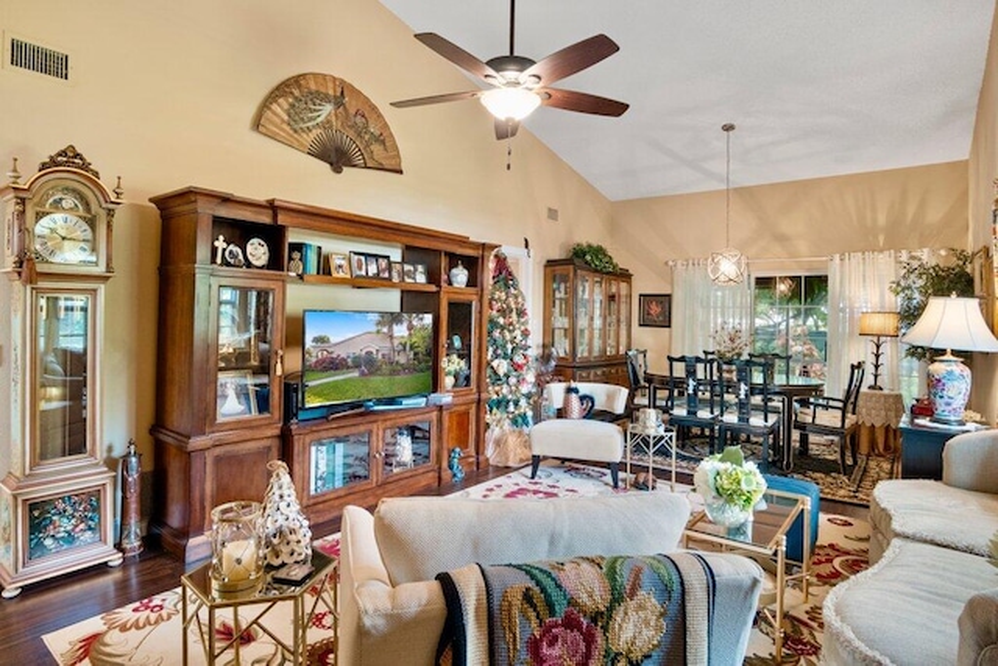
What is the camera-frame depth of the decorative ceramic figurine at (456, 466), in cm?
477.7
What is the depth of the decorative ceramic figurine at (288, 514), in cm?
175.9
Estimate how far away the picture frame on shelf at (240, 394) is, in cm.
339.6
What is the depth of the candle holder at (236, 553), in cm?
169.7
